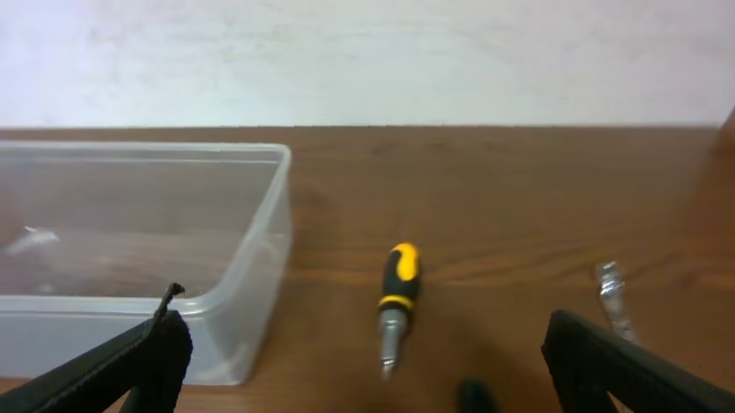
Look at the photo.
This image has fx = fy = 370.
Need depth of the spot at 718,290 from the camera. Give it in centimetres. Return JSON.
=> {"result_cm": 31.6}
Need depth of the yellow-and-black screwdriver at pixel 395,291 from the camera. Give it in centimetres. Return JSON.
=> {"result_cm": 29.0}
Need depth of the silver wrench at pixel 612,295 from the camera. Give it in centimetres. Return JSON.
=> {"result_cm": 31.4}
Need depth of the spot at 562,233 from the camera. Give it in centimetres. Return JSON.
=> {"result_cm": 38.3}
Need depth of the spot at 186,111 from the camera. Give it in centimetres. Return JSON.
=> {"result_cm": 57.6}
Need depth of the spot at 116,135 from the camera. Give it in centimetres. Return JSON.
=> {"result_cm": 58.0}
